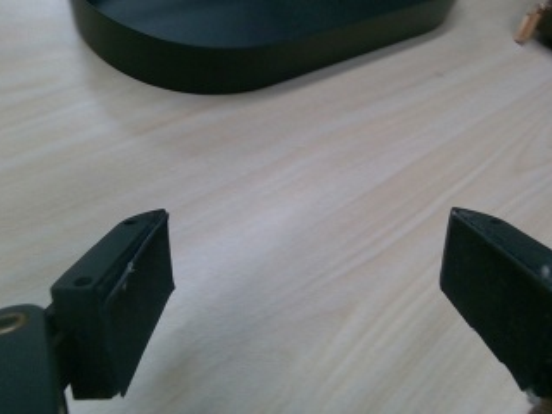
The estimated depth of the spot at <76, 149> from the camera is 16.4 cm.
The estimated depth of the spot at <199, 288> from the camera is 14.2 cm.
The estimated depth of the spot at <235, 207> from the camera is 16.4 cm.
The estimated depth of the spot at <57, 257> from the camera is 13.8 cm.
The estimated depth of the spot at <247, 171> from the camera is 17.6 cm.
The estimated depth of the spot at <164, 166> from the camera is 16.8 cm.
